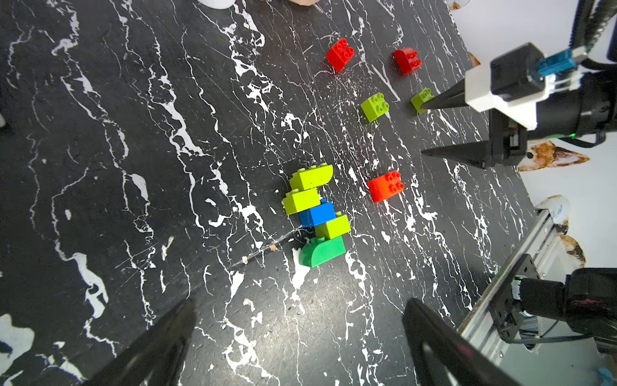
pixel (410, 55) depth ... 15.4 inches
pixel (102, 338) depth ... 6.8 inches
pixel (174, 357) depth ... 3.2 inches
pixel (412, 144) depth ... 15.1 inches
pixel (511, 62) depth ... 6.7 inches
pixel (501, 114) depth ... 9.1 inches
